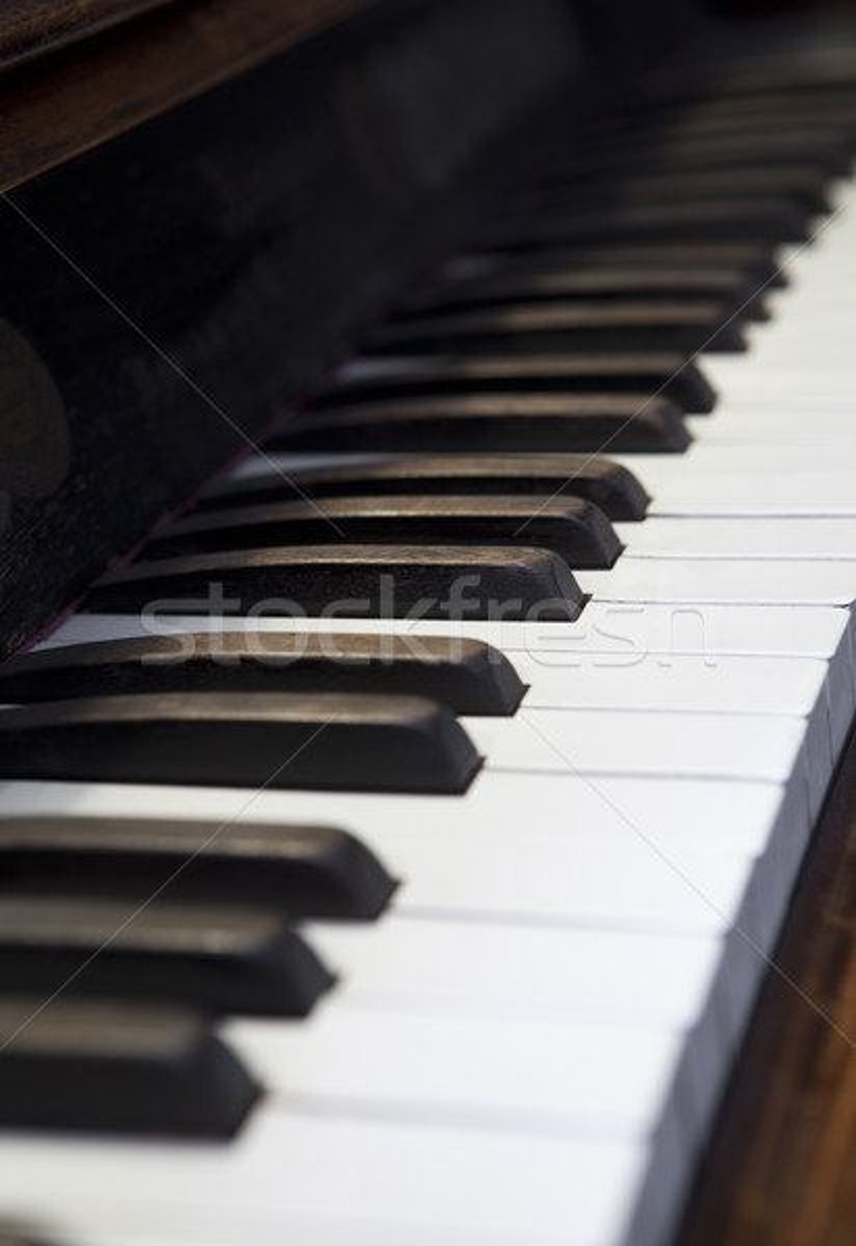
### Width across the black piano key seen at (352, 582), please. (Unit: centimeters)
1.2

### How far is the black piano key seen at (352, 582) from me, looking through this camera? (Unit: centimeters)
42.1

